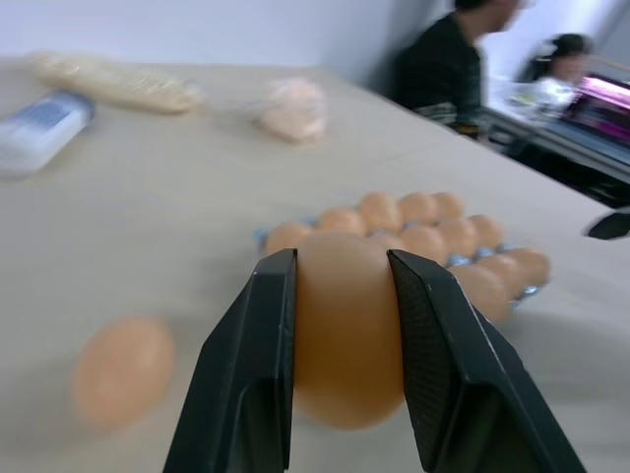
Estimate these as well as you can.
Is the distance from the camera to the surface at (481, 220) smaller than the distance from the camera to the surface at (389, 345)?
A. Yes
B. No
B.
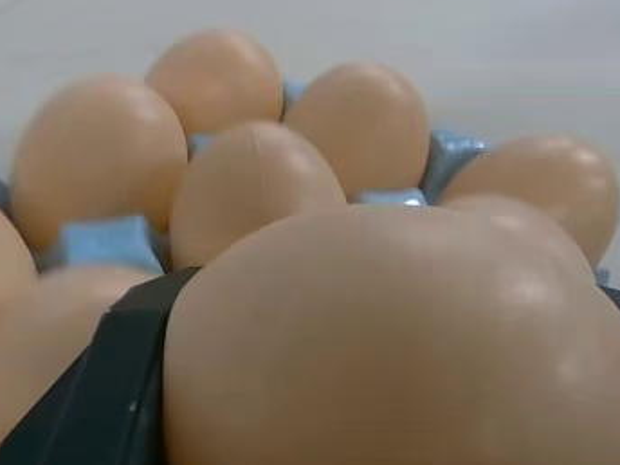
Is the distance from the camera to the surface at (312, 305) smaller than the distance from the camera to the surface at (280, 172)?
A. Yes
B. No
A.
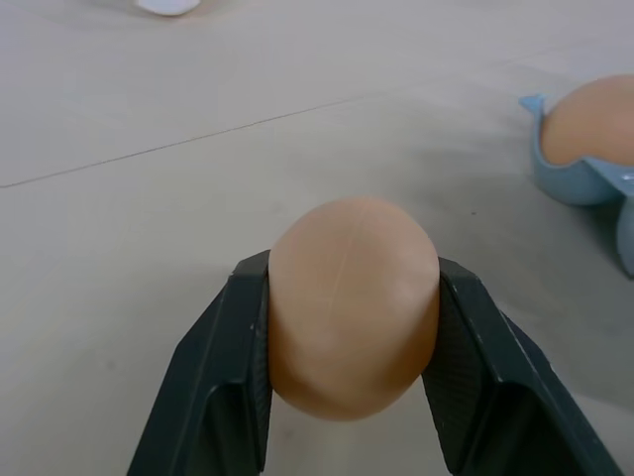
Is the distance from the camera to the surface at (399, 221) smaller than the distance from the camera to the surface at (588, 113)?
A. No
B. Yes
B.
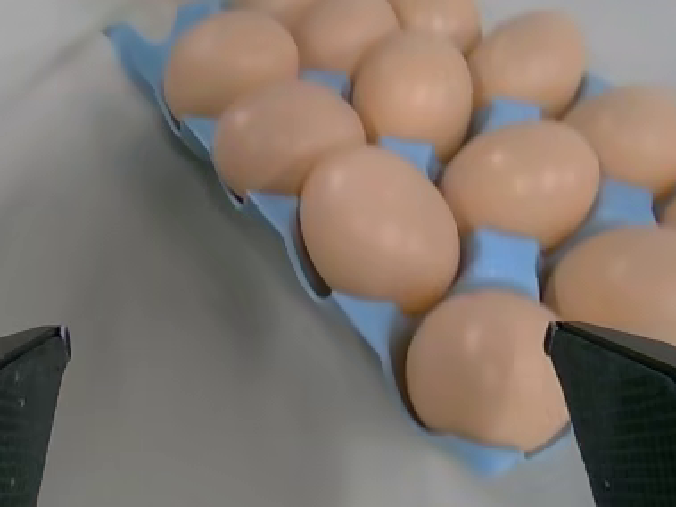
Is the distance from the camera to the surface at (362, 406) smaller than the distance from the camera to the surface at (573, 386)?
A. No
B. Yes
A.
